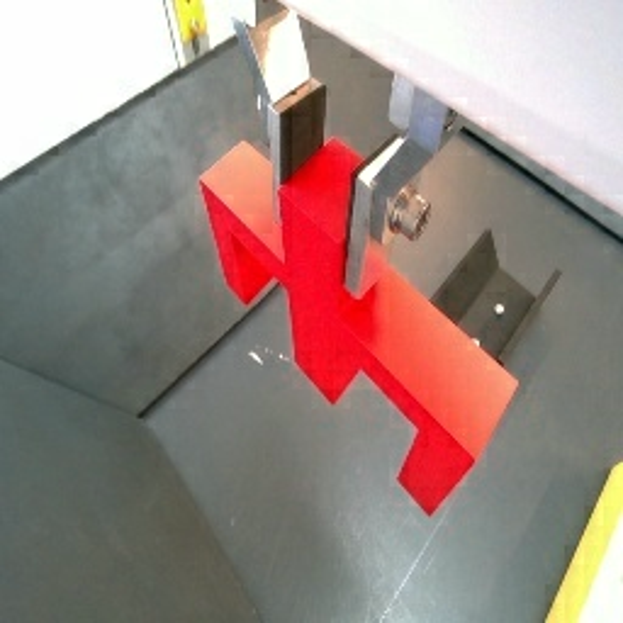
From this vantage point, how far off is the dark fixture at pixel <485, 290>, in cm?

Around 45.1cm.

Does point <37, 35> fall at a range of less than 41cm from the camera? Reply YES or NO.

NO.

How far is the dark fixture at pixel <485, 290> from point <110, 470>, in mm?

Around 419mm.

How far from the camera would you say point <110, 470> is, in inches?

Around 12.6in.

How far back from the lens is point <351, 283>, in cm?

Around 14.4cm.

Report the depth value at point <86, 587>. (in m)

Around 0.248m.

